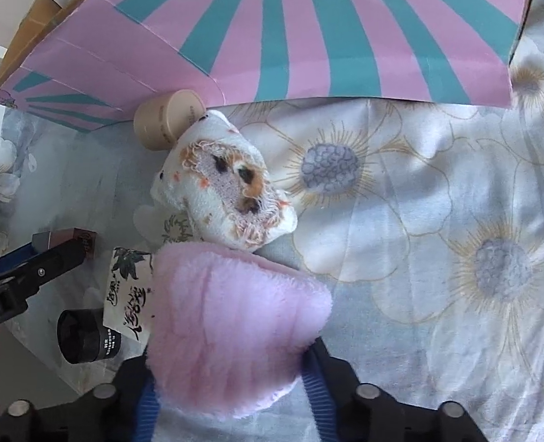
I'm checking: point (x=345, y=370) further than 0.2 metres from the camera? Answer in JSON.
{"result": false}
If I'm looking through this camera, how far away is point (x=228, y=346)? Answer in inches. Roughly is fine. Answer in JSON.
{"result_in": 4}
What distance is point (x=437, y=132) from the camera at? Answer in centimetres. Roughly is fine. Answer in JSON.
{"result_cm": 11}
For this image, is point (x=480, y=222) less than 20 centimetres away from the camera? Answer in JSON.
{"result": true}
